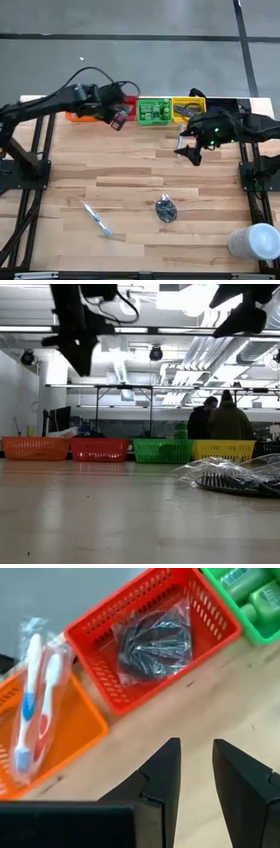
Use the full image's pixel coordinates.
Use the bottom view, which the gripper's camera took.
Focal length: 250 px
Give the depth of the surface at column 61, row 835 relative to the camera.
0.037 m
dist the surface at column 88, row 751 to the red bin @ column 154, row 637?
0.158 m
What's the camera's distance to the surface at column 193, row 700?
0.294 m
How far is the red bin @ column 154, row 637 from me, looking through this camera?
0.292 m
